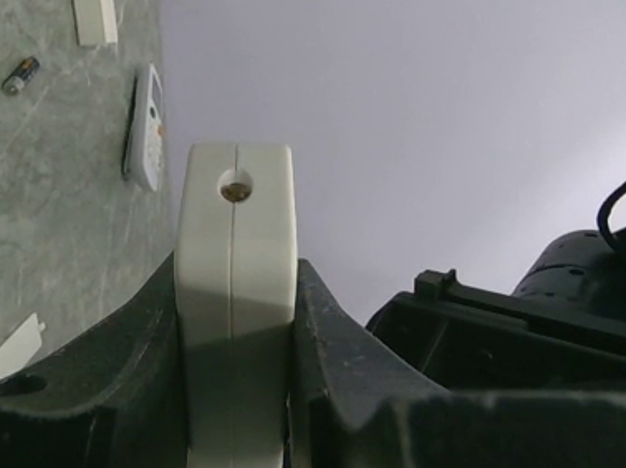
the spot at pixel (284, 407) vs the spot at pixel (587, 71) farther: The spot at pixel (587, 71)
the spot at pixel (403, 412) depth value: 4.1 centimetres
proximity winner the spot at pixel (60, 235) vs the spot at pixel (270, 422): The spot at pixel (270, 422)
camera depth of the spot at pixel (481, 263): 83.6 centimetres
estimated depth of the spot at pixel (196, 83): 80.8 centimetres
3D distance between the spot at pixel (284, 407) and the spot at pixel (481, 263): 74.5 centimetres
